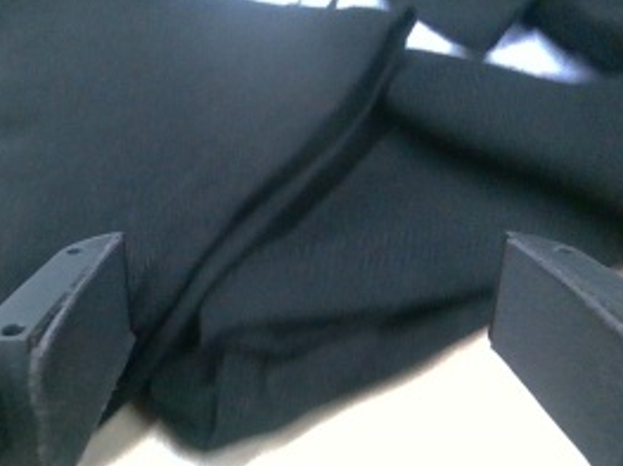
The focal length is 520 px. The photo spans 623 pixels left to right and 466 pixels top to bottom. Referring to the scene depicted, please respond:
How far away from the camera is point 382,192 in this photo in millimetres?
129

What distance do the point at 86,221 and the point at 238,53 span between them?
6.7cm

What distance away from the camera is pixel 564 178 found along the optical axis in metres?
0.120

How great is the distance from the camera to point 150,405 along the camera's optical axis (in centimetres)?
10.3

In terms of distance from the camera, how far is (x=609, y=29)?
6.59 inches

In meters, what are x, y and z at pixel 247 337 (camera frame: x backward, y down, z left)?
(-0.098, 0.020, 0.013)

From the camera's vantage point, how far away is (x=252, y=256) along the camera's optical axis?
0.356 feet

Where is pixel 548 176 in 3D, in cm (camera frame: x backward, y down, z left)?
(-12.3, -1.3, -5.3)

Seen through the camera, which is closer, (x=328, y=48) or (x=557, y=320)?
(x=557, y=320)

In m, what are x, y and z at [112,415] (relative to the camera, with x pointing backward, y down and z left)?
(-0.100, 0.037, 0.040)

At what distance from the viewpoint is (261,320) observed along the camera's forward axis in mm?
98

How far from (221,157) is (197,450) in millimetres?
65

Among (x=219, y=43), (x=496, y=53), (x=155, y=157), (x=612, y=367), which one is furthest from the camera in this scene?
(x=496, y=53)

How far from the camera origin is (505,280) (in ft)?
0.303

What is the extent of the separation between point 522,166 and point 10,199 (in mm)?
119

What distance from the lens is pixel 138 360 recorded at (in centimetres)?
9.7

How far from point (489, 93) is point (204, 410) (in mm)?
99

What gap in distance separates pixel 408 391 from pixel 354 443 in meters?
0.017

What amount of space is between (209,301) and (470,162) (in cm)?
7.5

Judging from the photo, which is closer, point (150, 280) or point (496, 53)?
point (150, 280)

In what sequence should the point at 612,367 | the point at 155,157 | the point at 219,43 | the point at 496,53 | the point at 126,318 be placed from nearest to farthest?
the point at 612,367
the point at 126,318
the point at 155,157
the point at 219,43
the point at 496,53

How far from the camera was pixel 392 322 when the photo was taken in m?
0.112

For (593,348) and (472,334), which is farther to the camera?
(472,334)
